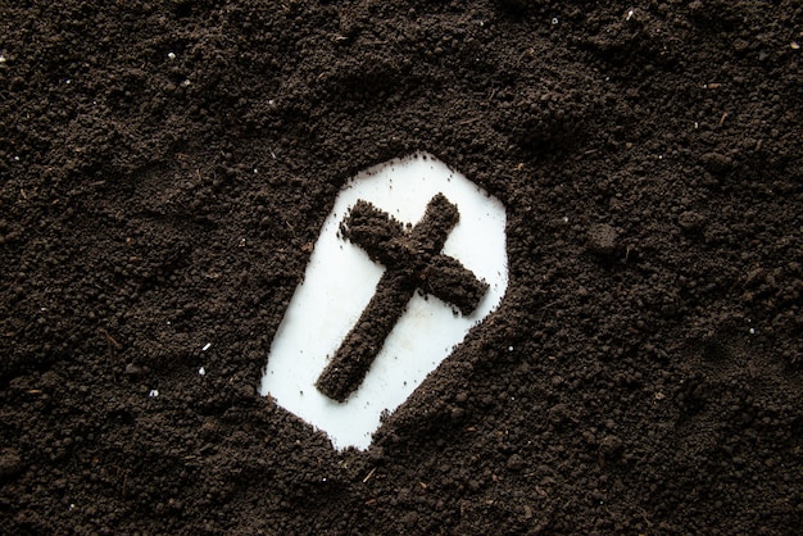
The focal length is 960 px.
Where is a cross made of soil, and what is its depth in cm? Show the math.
Position in the image: (398, 284)
Edge pixels: (334, 399), (447, 199)
Size in the image = sqrt((447 - 334)^2 + (399 - 199)^2) = 230 px
True size: about 12.6 cm
Depth = focal length * true size / size in the image = 960 * 12.6 / 230 = 52.6 cm
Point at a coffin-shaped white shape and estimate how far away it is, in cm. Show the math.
Position in the image: (357, 286)
Edge pixels: (305, 419), (462, 176)
Size in the image = sqrt((462 - 305)^2 + (419 - 176)^2) = 289 px
True size: about 16.1 cm
Depth = focal length * true size / size in the image = 960 * 16.1 / 289 = 53.5 cm
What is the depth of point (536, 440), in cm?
51.4
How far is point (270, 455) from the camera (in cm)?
51.5
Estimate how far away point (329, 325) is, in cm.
53.3
